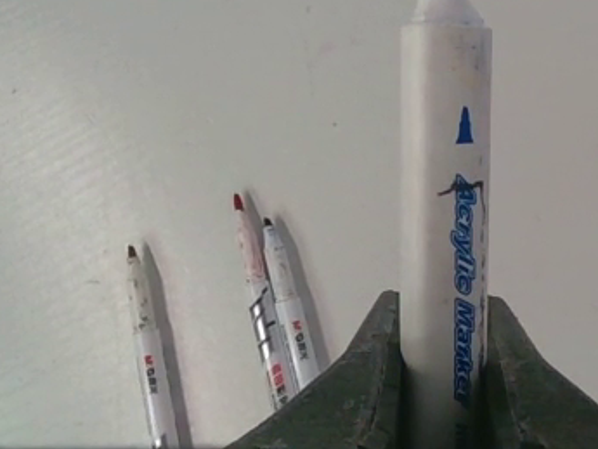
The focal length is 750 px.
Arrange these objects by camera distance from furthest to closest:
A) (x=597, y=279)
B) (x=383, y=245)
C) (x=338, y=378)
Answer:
(x=383, y=245) > (x=597, y=279) > (x=338, y=378)

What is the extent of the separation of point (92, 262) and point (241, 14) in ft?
0.380

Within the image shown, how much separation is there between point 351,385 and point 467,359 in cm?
1.6

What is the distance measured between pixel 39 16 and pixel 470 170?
0.275 metres

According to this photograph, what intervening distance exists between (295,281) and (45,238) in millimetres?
104

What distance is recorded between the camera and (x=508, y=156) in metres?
0.278

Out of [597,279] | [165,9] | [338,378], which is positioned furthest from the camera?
[165,9]

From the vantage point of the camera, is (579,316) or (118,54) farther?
(118,54)

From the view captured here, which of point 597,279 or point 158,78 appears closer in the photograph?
point 597,279

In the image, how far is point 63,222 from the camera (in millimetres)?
326

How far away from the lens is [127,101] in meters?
0.319

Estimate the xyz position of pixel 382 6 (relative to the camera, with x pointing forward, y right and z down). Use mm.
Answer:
(291, 33, -85)

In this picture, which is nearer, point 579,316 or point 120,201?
point 579,316

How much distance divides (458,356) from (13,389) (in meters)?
0.274

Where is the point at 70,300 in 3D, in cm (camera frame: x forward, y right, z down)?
(32.6, -8.9, 3.1)

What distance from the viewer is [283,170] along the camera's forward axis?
0.302 metres

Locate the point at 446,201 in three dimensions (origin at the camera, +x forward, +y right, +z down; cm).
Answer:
(9.6, 1.9, -0.3)

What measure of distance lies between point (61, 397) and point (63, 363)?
0.046ft

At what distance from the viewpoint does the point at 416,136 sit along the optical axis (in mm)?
96

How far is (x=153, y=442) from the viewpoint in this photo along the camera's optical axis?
313 millimetres

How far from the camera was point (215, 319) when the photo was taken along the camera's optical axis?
0.309m

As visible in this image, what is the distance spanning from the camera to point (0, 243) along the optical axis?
334 mm

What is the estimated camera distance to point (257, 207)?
305mm
